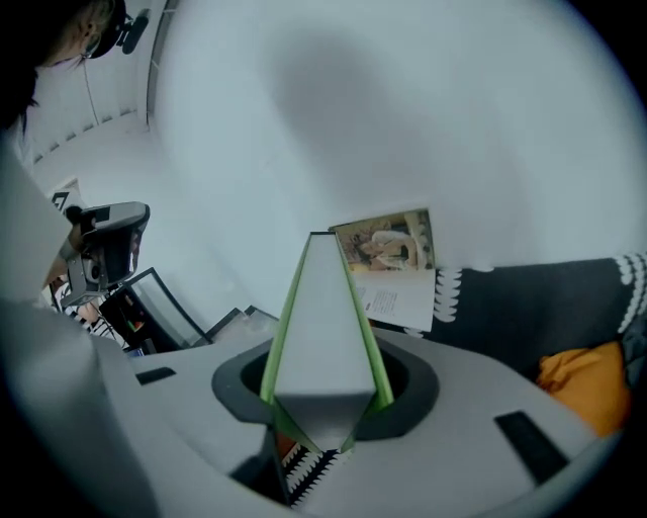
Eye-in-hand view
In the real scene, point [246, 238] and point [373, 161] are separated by 70 cm, point to point.
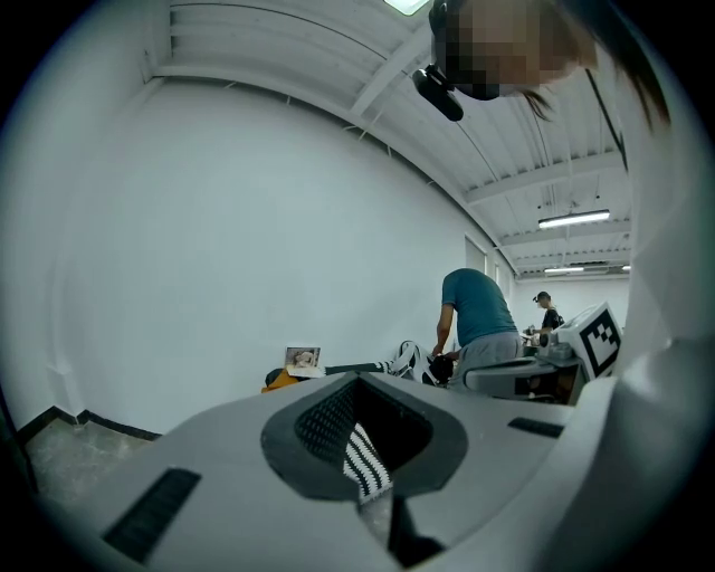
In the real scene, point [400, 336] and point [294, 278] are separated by 104 cm, point to point.
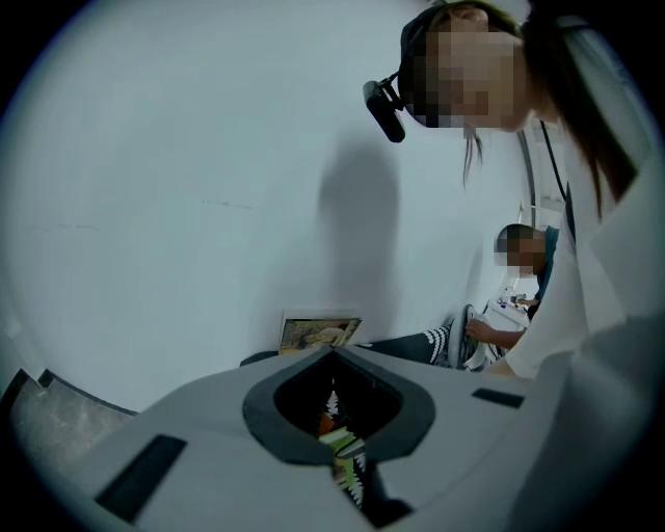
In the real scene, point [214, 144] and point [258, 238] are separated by 21 cm, point to point.
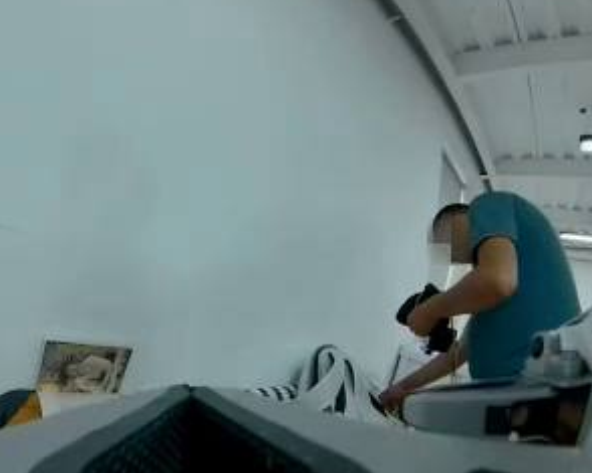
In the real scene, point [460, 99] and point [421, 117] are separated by 58 cm, point to point.
